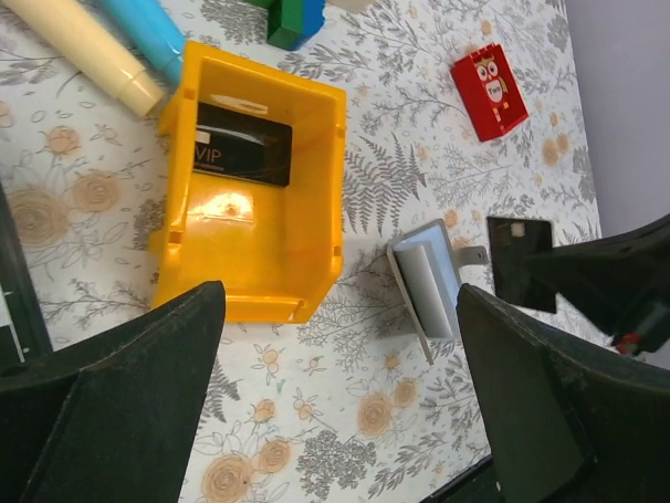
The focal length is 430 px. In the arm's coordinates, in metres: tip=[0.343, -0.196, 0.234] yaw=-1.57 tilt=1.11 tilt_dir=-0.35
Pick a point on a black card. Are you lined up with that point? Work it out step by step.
Black card: at (241, 146)
Spot straight below the gripper: (179, 293)
Error right in the image ≈ 0.039 m
Error up in the image ≈ 0.119 m
Image right, in the arm's axes = (cos(yaw), sin(yaw)) = (cos(-1.57), sin(-1.57)) = (0.001, -1.000)
Image up, in the arm's axes = (-sin(yaw), cos(yaw)) = (1.000, 0.001)
Move = error right × image right + error up × image up = 0.039 × (0.001, -1.000) + 0.119 × (1.000, 0.001) = (0.119, -0.039) m
New position = tip + move = (0.343, -0.196) + (0.119, -0.039) = (0.462, -0.235) m
Length of the move = √(0.119² + (-0.039)²) = 0.125 m
Lined up (within 0.02 m)? 0.125 ≥ 0.02, so no
